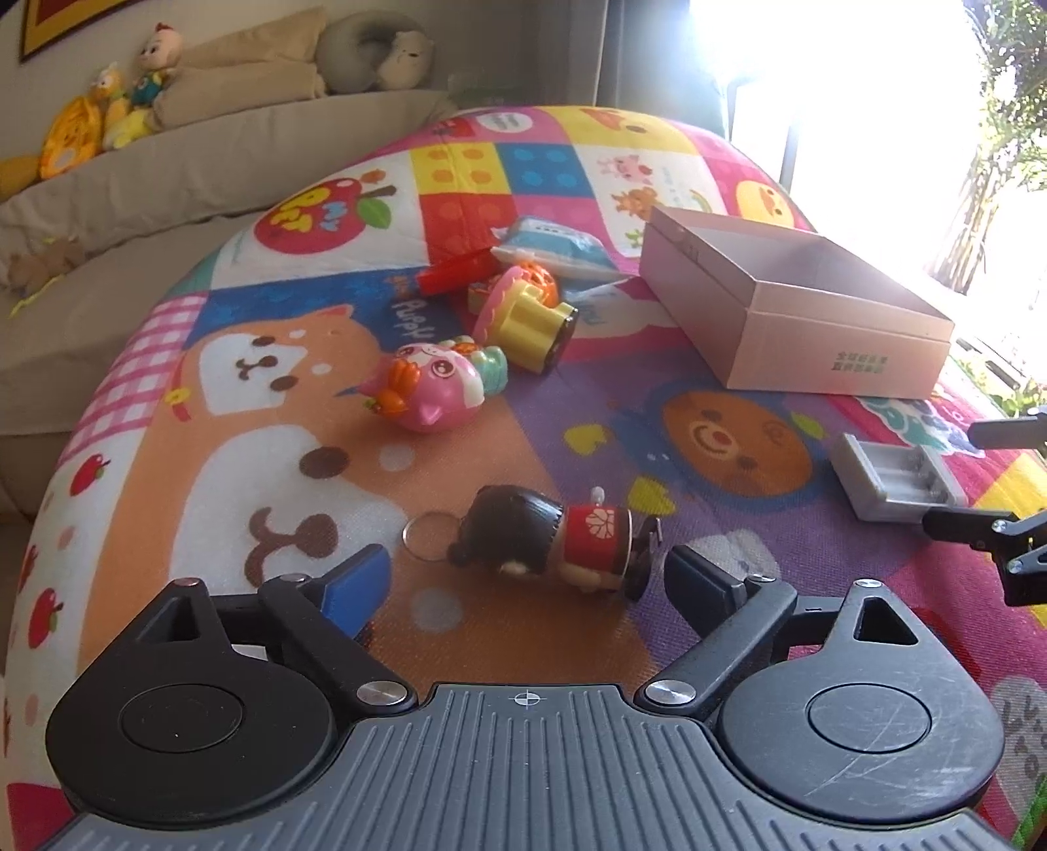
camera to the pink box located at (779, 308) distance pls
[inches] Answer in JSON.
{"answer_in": 9.4}
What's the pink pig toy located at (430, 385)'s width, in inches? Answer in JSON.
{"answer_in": 1.5}
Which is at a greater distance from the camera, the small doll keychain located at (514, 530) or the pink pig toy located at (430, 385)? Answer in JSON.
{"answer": "pink pig toy"}
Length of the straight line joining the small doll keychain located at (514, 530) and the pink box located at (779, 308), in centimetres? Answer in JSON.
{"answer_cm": 19.6}
